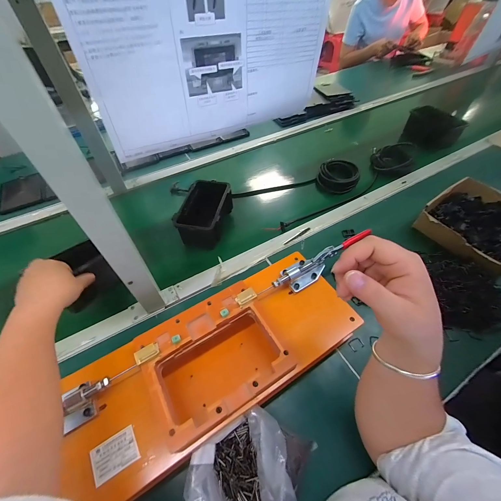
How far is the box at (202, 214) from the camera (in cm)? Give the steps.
Endpoints: (202, 180), (202, 248)
Physical span ≈ 17.6 cm
Span in pixels = 248 − 180 = 68 px
Focal length ≈ 250 px
Depth = focal length × physical span / span in pixels = 250 × 17.6 / 68 = 64.7 cm
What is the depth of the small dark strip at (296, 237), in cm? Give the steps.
Endpoints: (283, 244), (310, 227)
Physical span ≈ 8.2 cm
Span in pixels = √((310 − 283)² + (244 − 227)²) = 32 px
Depth = focal length × physical span / span in pixels = 250 × 8.2 / 32 = 64.1 cm
